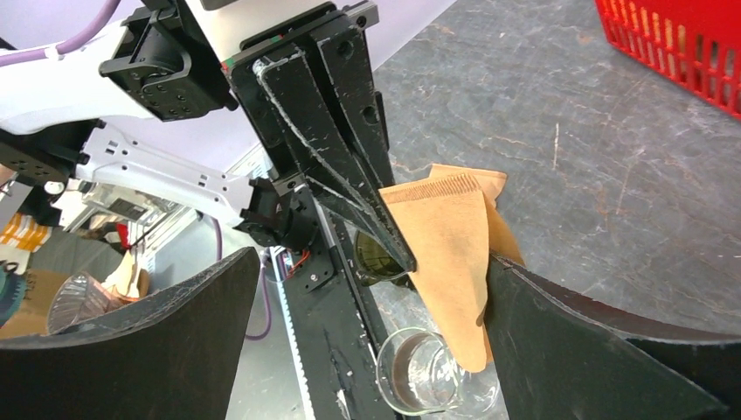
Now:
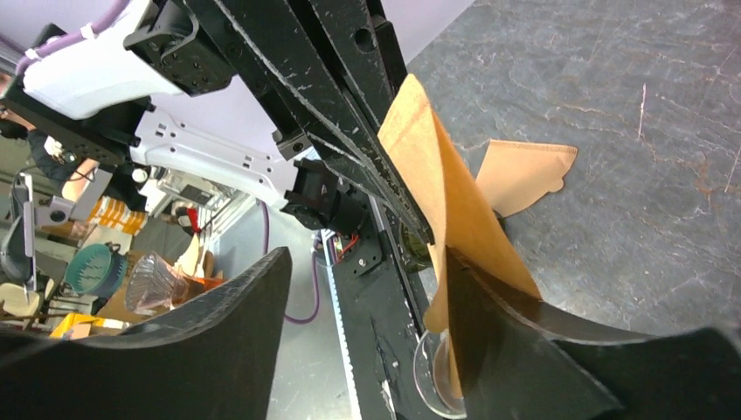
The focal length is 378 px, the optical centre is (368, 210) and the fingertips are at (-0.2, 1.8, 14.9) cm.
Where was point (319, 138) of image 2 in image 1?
[318, 182]
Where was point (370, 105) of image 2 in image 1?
[373, 165]
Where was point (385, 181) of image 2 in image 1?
[383, 224]
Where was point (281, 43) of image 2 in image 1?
[307, 115]
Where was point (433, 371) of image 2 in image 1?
[392, 376]
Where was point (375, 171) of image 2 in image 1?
[374, 216]
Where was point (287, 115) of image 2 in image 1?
[287, 160]
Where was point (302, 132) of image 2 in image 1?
[298, 173]
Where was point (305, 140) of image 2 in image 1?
[298, 179]
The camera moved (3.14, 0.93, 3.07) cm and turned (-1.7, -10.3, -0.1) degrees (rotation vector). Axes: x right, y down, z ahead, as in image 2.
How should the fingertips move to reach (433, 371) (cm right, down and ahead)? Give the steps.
In image 1: (392, 376)
Lens distortion: small
With the camera's turn undone = (392, 376) rotated by (1.7, 10.3, 0.1) degrees = (461, 367)
Disparity in x = 461 - 433 = 28 px
Pixels from centre = 461 - 368 = 93 px
Depth = (focal length * move right - pixels from centre * move ahead) / disparity = (378 * 3.14 - 93 * 3.07) / 28 = (1186.92 - 285.51) / 28 = 901.41 / 28 = 32.2 cm
Right of the camera = (x - centre x) * depth / focal length = (433 - 368) * 32.2 / 378 = 5.5 cm
Down from the camera = (y - centre y) * depth / focal length = (371 - 210) * 32.2 / 378 = 13.7 cm
Offset = (right, down, depth) - fingertips = (5.5, 13.7, 32.2) - (-0.2, 1.8, 14.9) = (5.7, 11.9, 17.3) cm
Would closing now pinch that exact spot? no
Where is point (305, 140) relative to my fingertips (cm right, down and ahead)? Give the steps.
In image 1: (298, 179)
Lens distortion: small
With the camera's turn undone = (298, 179) rotated by (1.7, 10.3, 0.1) degrees = (367, 168)
Disparity in x = 367 - 305 = 62 px
Pixels from centre = 367 - 368 = -1 px
Depth = (focal length * move right - pixels from centre * move ahead) / disparity = (378 * 3.14 - (-1) * 3.07) / 62 = (1186.92 - (-3.07)) / 62 = 1189.99 / 62 = 19.2 cm
Right of the camera = (x - centre x) * depth / focal length = (305 - 368) * 19.2 / 378 = -3.2 cm
Down from the camera = (y - centre y) * depth / focal length = (140 - 210) * 19.2 / 378 = -3.6 cm
Offset = (right, down, depth) - fingertips = (-3.2, -3.6, 19.2) - (-0.2, 1.8, 14.9) = (-3.0, -5.4, 4.3) cm
Would closing now pinch that exact spot? no
